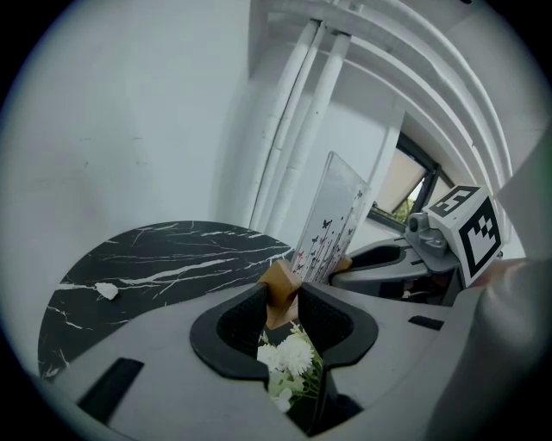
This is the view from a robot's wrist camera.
<question>Tell me the distance from the viewpoint to the spot at pixel [377, 265]. In cm, please. Roughly is fine. Digits only.</question>
<answer>11</answer>
<question>I'm trying to tell which is farther from the camera, the spot at pixel [191, 174] or the spot at pixel [296, 273].</question>
<answer>spot at pixel [191, 174]</answer>
<question>Q: distance between the spot at pixel [197, 254] and the spot at pixel [273, 248], in cm? Roughly is fine. Digits only.</question>
<answer>27</answer>
<question>If you measured straight from the spot at pixel [222, 263] to the spot at pixel [296, 273] with a ruler, what would you get, in cm? Roughly is fine. Digits only.</question>
<answer>30</answer>
<question>Range to the spot at pixel [197, 254], in cm? Roughly is fine. Digits only.</question>
<answer>34</answer>
<question>Depth of the spot at pixel [273, 248] from the viewer, in cm? Roughly is fine. Digits only.</question>
<answer>49</answer>
